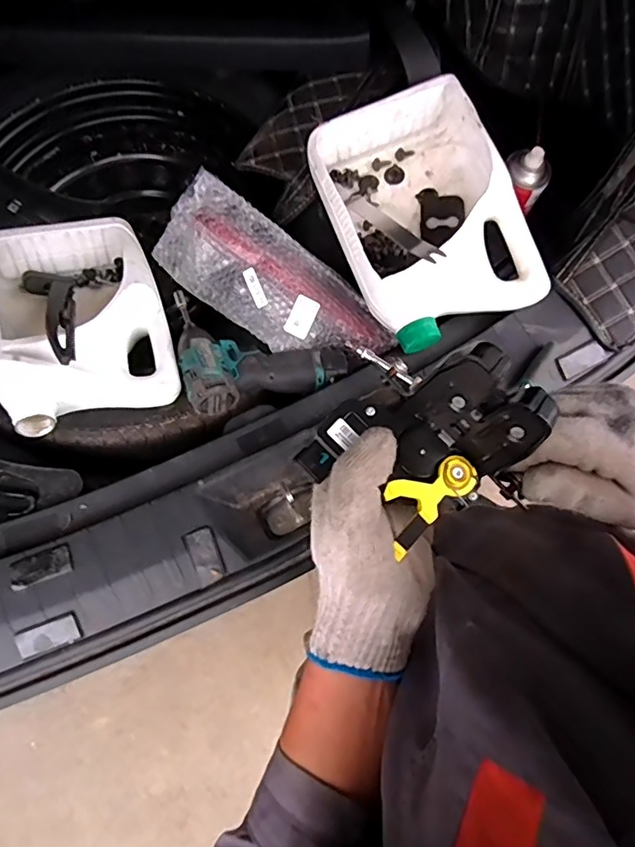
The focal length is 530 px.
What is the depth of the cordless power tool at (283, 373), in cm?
68.5
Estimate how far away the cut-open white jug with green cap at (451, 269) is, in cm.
67.5
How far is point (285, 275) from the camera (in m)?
0.670
